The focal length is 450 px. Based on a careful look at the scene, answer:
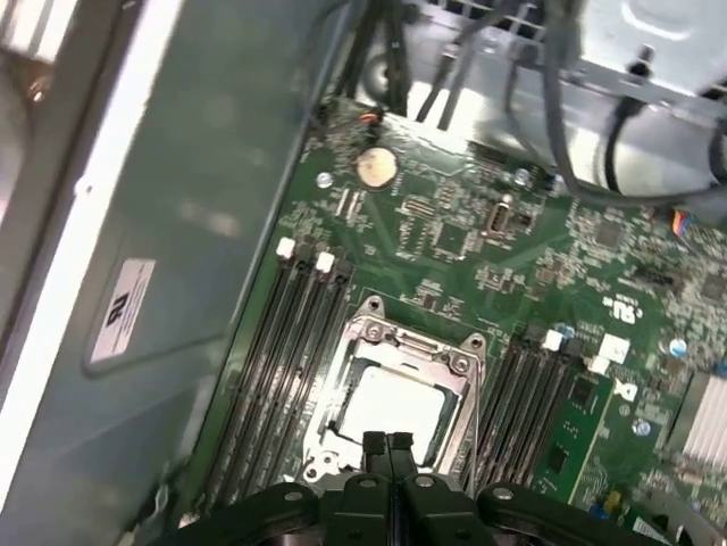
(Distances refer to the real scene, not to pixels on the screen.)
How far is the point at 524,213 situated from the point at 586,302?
55 mm

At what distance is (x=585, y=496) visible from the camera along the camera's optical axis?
0.227m

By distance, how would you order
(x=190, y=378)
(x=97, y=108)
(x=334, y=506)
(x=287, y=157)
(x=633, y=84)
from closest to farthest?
(x=97, y=108) < (x=334, y=506) < (x=633, y=84) < (x=190, y=378) < (x=287, y=157)

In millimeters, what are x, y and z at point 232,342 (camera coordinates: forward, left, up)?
(239, 68, -34)

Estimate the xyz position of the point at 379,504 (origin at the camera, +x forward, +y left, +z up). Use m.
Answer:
(0.098, -0.004, -0.049)

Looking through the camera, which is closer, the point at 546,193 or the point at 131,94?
the point at 131,94

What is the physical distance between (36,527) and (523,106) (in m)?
0.268

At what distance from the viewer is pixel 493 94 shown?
24.3cm

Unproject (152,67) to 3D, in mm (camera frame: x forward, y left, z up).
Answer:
(87, 41, 41)

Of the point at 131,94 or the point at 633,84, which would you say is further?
the point at 633,84

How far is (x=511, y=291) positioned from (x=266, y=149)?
0.137 metres

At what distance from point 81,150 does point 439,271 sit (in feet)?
0.570

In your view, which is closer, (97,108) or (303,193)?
(97,108)

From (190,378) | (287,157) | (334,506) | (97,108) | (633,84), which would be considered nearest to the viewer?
(97,108)

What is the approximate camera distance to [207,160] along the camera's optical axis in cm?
14.4

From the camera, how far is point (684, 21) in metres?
0.146

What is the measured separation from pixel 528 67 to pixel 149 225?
0.214 metres

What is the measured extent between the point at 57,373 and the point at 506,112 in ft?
0.767

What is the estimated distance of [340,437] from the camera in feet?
0.745

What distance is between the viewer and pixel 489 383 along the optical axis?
22.8cm

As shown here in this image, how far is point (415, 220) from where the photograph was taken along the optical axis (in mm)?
232

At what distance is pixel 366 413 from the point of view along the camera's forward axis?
225 millimetres

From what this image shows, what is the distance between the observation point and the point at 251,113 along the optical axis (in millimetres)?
164
